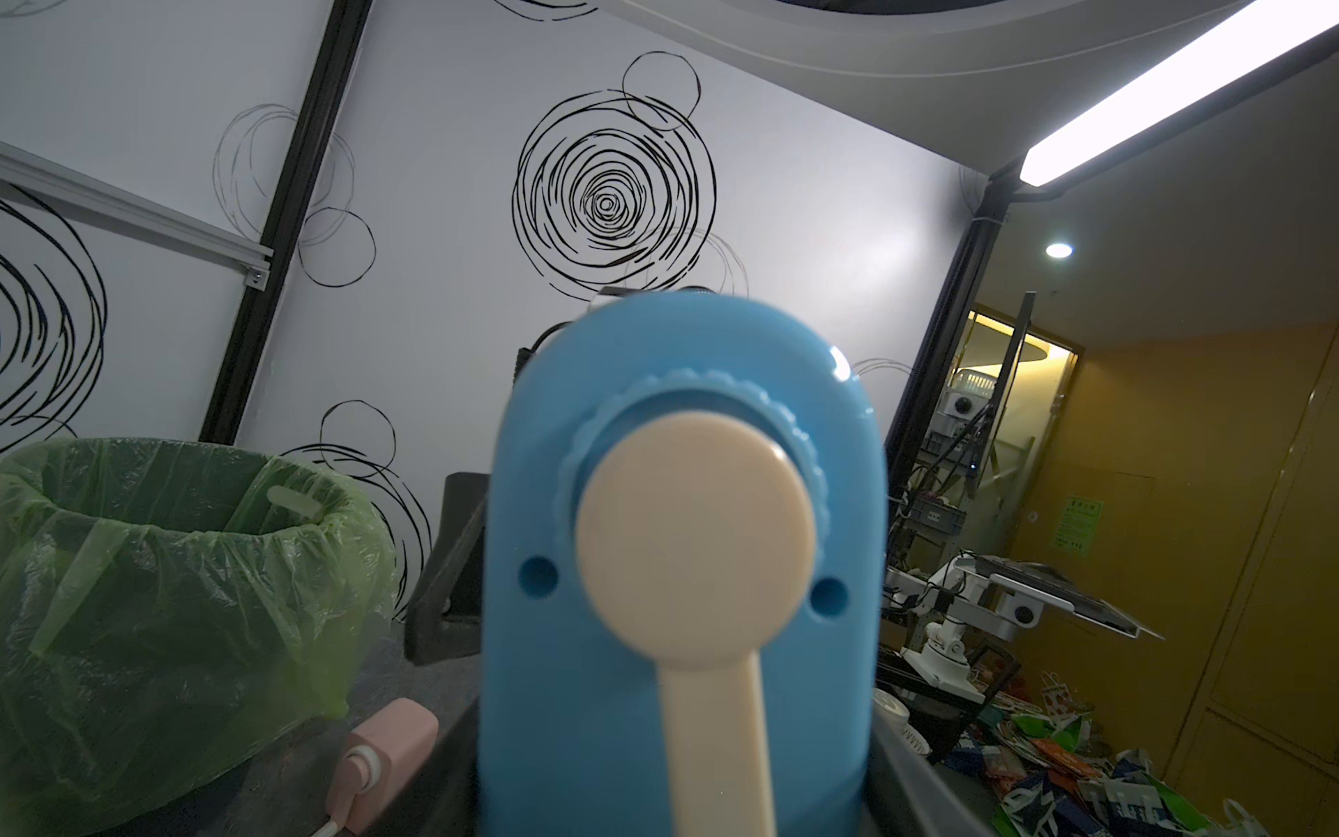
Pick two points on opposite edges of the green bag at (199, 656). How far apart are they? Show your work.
Actual size ≈ 26.7 cm
Edge pixels: (199, 443), (199, 787)
Apparent size = 787 - 443 = 344 px
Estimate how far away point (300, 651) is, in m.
0.324
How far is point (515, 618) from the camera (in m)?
0.062
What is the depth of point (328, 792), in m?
0.063
